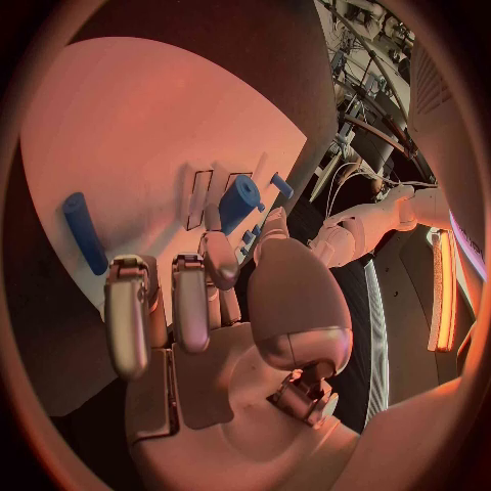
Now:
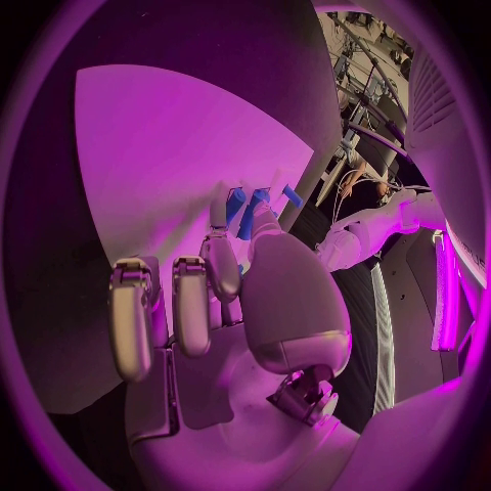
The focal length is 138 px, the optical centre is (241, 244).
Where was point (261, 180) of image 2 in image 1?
[244, 164]
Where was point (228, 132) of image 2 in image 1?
[195, 100]
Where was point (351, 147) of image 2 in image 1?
[346, 143]
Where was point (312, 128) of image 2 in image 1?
[305, 112]
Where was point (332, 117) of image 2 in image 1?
[328, 104]
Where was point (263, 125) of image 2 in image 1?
[243, 96]
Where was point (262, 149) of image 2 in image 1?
[243, 126]
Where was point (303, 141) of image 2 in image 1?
[294, 125]
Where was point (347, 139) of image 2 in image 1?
[342, 134]
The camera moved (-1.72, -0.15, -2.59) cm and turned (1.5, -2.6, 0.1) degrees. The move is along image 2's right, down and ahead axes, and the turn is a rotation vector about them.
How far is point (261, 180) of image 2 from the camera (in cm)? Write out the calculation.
Match in image 1: (244, 164)
Lens distortion: too large to triangulate
Estimated depth ≈ 18.5 cm
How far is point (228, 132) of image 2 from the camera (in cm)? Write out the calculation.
Match in image 1: (195, 100)
Lens distortion: too large to triangulate
Estimated depth ≈ 10.1 cm
